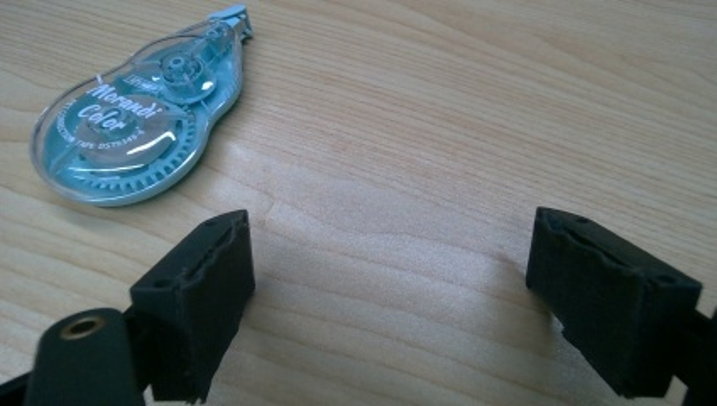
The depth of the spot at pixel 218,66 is 5 inches.
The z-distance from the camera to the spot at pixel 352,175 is 5 inches.
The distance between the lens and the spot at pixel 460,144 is 5 inches.
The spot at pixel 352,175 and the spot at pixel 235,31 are 3 inches apart.
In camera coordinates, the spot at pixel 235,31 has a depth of 6 inches.
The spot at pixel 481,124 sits 5 inches from the camera.
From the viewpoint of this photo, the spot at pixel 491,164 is 5 inches away.
